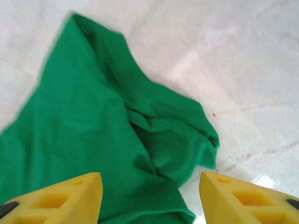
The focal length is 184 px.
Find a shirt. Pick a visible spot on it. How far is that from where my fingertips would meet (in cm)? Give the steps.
Where the fingertips would meet: pixel (150, 181), depth ≈ 9.3 cm
Shirt: pixel (93, 140), depth ≈ 18.6 cm
Forward = object depth - fingertip depth = 18.6 - 9.3 = 9.3 cm
Right of the fingertips ≈ -5.6 cm
Down from the fingertips ≈ -0.7 cm
Straight-line distance = √(forward² + right² + down²) = √(9.3² + (-5.6)² + (-0.7)²) = 10.9 cm
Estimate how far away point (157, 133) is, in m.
0.182
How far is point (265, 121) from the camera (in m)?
0.170
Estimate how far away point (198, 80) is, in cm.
18.5
